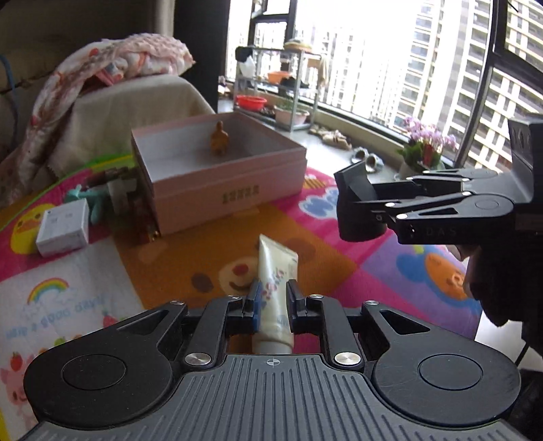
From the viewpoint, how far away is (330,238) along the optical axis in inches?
11.18

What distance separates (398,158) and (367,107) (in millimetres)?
705

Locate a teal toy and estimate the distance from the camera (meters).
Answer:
(92,200), 0.273 meters

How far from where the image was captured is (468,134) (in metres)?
1.353

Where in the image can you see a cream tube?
(276,288)

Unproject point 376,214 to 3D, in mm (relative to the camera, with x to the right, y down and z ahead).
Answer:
(77, -7, 176)

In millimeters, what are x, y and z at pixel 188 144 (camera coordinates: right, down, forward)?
(-143, -137, 408)

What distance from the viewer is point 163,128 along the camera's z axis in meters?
0.364

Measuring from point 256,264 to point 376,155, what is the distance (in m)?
1.999

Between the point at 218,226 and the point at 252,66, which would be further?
the point at 252,66

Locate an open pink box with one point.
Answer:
(223,197)

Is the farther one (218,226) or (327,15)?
(327,15)

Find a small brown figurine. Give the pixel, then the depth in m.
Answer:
(220, 137), 0.396 m

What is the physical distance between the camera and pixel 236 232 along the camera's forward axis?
27.8cm

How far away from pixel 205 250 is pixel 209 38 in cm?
101.9

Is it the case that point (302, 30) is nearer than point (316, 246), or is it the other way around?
point (316, 246)

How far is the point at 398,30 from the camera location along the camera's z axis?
5.183 feet

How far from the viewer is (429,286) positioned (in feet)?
0.765

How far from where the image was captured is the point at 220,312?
8.5 cm

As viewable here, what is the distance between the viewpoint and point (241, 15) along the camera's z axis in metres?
2.516

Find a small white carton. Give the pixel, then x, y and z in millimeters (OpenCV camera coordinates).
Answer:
(62,227), at (-239, 4, 216)

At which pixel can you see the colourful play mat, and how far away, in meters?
(190, 250), 0.249 meters

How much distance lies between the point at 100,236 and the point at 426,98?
2.442 m
